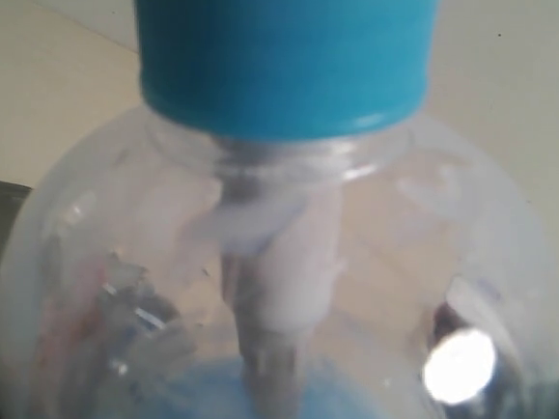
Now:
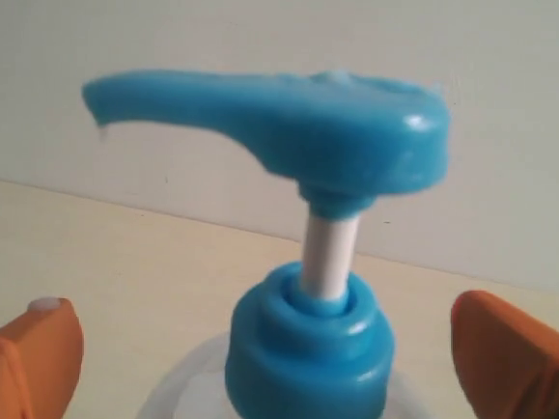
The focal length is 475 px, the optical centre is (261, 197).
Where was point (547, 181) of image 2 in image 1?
out of view
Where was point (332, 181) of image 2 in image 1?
moved
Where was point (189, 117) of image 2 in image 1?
moved
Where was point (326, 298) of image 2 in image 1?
moved
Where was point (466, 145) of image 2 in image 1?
out of view
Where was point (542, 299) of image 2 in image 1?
out of view
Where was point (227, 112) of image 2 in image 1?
moved
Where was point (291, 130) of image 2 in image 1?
moved
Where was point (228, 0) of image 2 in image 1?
out of view
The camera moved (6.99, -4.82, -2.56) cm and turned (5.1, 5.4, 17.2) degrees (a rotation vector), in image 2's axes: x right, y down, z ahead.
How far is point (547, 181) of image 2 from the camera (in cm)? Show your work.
Same point in image 1: out of view, so can't triangulate
Depth ≈ 43.2 cm
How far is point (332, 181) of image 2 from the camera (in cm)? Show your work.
Same point in image 1: it moved, so can't triangulate
Depth ≈ 7.4 cm
